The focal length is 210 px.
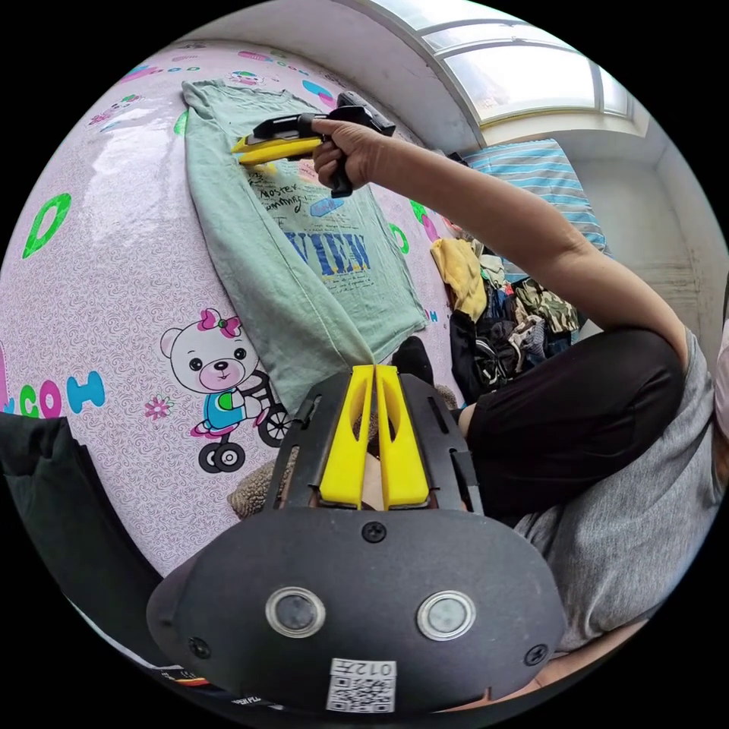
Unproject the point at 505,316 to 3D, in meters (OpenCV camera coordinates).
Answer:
(0.795, -0.309, 1.055)

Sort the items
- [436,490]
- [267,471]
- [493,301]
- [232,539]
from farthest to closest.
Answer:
[493,301] → [267,471] → [436,490] → [232,539]

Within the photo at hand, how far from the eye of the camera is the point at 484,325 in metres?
0.97

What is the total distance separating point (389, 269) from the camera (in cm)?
46.6

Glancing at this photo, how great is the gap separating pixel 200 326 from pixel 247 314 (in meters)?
0.06

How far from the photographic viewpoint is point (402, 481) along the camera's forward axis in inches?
2.58

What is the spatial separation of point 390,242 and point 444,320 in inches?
12.87

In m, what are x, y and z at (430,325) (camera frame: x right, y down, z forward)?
(0.184, -0.130, 0.597)

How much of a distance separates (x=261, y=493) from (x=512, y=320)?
1.35 meters

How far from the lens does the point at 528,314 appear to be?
106.9 cm

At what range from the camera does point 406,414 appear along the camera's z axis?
3.55 inches

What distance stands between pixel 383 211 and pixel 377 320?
337 millimetres

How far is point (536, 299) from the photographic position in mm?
1050

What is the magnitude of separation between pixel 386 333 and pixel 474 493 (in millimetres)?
382

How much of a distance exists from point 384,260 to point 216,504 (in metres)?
0.54

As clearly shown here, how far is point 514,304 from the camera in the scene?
1.08 meters

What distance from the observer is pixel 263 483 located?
0.682ft

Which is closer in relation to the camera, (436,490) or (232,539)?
(232,539)

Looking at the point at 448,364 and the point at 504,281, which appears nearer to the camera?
the point at 448,364

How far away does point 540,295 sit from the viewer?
1.04 meters

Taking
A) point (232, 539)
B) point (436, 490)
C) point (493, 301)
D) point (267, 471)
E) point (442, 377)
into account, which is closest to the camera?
point (232, 539)

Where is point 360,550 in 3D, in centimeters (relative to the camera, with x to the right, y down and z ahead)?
(-0.2, 4.5, 4.2)

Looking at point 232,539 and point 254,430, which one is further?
point 254,430
